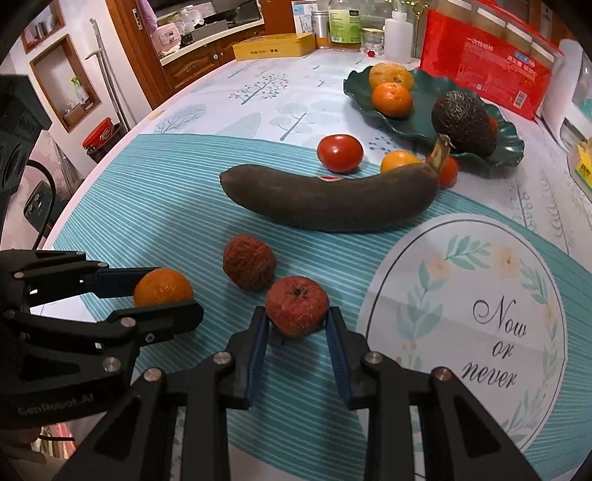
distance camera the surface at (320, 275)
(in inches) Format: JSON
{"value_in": 5.5}
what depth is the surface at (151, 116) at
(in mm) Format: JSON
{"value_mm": 332}
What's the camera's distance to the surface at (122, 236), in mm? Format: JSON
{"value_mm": 180}
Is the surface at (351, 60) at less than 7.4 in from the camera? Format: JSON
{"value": false}
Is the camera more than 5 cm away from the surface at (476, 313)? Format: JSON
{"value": true}
